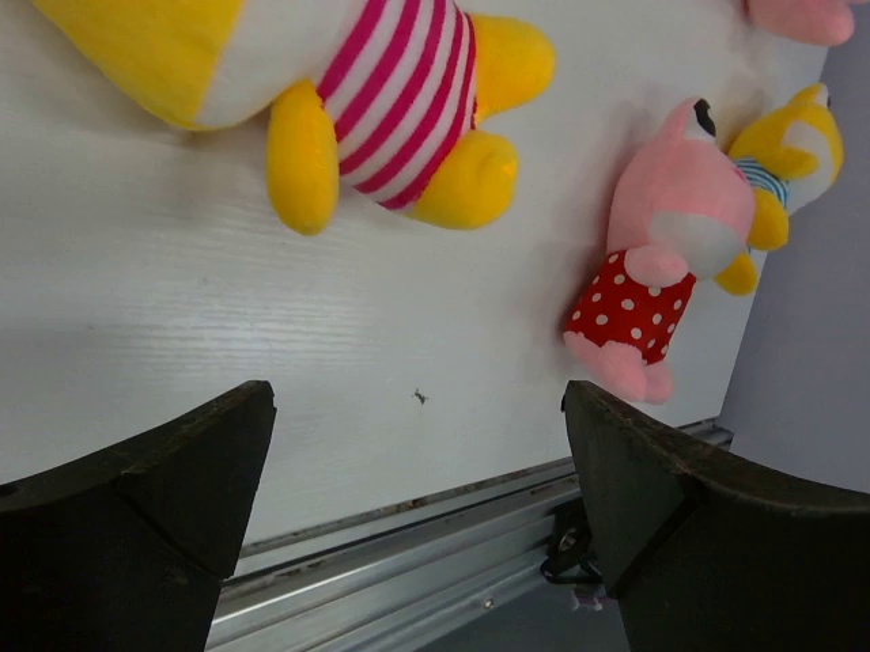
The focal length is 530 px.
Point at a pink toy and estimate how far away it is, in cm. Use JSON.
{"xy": [684, 204], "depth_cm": 32.8}
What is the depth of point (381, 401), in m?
0.30
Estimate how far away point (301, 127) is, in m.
0.17
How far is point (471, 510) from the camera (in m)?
0.38
